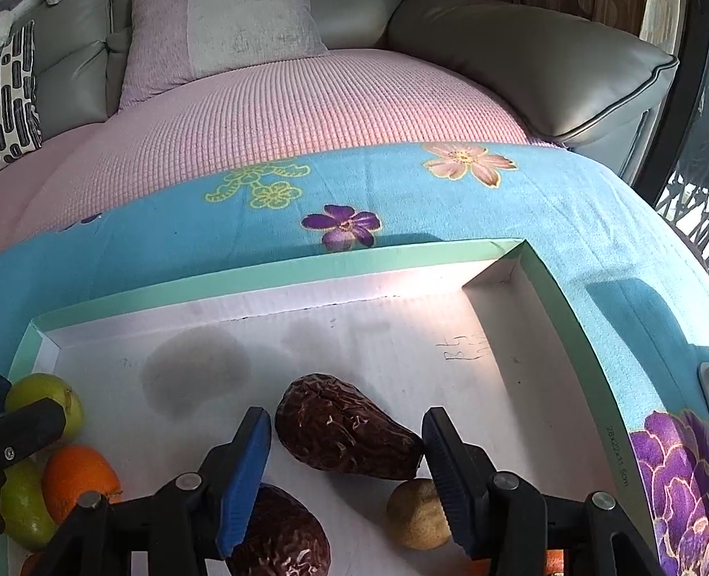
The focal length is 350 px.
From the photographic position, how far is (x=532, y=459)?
0.388 ft

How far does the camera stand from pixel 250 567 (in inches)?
2.86

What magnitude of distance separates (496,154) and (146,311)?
30.0 centimetres

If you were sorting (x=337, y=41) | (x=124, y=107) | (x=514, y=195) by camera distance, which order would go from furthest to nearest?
(x=337, y=41) → (x=124, y=107) → (x=514, y=195)

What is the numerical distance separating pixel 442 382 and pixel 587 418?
6.9 cm

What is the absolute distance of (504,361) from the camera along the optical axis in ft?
0.49

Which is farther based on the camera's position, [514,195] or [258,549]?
[514,195]

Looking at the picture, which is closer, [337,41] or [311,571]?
[311,571]

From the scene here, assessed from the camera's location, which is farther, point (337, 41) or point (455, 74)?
point (337, 41)

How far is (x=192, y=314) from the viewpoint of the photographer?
16.3 cm

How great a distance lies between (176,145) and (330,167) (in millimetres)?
196

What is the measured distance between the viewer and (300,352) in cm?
15.7

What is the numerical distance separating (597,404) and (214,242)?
0.750 ft

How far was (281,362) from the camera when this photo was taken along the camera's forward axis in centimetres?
15.3

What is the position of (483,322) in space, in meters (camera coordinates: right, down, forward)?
(0.065, 0.016, 0.165)

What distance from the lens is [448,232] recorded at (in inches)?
8.27

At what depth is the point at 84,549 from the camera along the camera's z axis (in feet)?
0.13

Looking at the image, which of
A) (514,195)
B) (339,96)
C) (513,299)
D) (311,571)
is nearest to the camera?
(311,571)

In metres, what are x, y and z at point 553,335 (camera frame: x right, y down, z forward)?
(0.095, 0.020, 0.144)

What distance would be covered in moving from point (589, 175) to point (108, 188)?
1.628ft

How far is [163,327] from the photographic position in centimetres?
16.4

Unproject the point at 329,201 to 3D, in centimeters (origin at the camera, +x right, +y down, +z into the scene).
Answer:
(-1.7, -6.0, 23.3)

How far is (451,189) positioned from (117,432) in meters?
0.26
